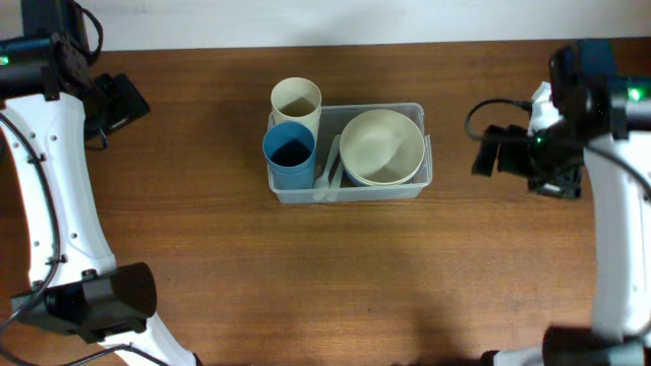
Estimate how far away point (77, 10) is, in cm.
53.4
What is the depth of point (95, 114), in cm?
56.7
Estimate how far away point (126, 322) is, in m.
0.498
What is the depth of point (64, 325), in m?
0.461
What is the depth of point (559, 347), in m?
0.470
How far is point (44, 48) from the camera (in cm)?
43.2
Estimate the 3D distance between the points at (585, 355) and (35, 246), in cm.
51.4
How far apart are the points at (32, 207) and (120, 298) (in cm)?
11.6
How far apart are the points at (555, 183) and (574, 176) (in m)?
0.029
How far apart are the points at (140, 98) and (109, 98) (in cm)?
4.3
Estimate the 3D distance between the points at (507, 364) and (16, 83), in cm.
67.8
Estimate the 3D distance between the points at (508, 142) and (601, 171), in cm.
16.7
